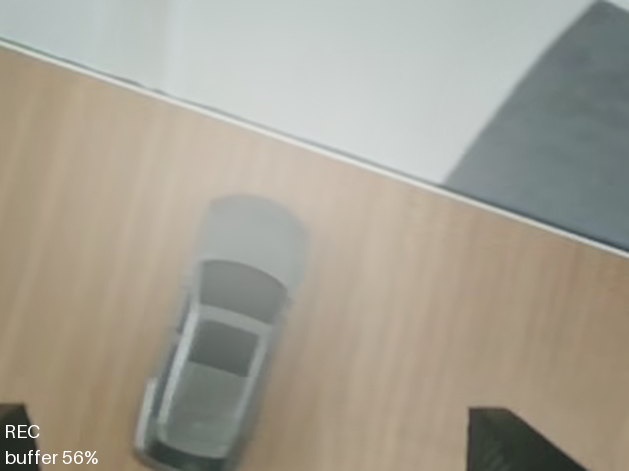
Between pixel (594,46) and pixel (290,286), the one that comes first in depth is pixel (594,46).
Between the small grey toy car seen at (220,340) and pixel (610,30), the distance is 0.102 meters.
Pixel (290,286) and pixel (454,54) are 0.064 meters apart.
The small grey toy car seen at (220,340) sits 0.174 meters from the camera.
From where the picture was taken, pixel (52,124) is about 0.193 meters away.
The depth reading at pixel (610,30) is 0.139 meters.
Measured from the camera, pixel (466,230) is 0.207 meters away.
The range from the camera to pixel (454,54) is 0.162 meters.
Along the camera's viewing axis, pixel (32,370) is 0.188 meters out.
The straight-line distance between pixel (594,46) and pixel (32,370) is 0.145 meters.
